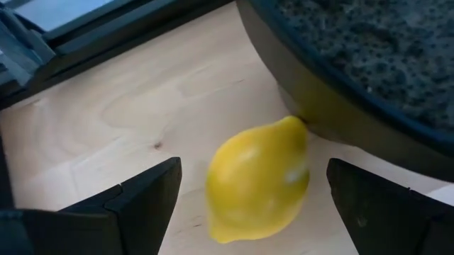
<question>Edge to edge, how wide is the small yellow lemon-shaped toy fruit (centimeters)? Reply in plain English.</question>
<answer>The physical width of the small yellow lemon-shaped toy fruit comes out to 4.9 cm.</answer>
